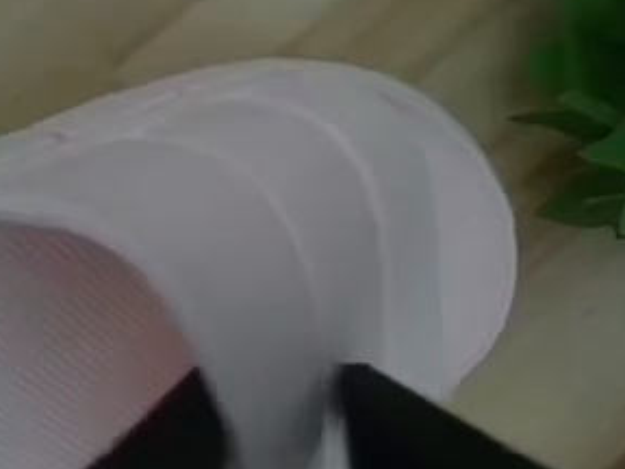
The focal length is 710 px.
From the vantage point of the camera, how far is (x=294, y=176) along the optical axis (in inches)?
4.33

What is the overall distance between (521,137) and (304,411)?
14.8 cm

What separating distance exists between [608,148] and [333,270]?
0.280ft

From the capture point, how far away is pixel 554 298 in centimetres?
25.6

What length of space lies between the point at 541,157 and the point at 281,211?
5.85 inches

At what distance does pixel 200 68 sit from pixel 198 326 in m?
0.109

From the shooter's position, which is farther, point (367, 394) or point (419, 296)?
point (419, 296)

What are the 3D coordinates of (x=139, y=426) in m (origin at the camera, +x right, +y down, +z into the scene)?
(-0.020, 0.022, 0.078)

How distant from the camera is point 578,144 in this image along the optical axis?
0.234 meters

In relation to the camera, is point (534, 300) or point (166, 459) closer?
point (166, 459)

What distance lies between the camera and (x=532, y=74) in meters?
0.218

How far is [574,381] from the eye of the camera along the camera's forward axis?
277mm

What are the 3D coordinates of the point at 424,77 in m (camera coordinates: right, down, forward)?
(0.030, -0.044, 0.205)

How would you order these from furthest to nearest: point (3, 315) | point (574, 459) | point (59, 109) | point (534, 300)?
point (574, 459)
point (534, 300)
point (59, 109)
point (3, 315)

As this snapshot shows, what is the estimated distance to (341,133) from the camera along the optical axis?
0.412 ft

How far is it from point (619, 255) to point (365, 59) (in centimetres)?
12.4

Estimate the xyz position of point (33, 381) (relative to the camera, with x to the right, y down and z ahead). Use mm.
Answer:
(-57, 30, 137)

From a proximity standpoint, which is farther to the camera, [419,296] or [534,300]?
[534,300]

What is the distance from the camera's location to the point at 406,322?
13.3 cm

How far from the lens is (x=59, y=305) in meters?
0.134

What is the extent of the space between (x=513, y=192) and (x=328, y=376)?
0.141 m

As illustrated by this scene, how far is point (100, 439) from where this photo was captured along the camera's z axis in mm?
142

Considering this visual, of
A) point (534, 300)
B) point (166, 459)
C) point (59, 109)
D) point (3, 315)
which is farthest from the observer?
point (534, 300)
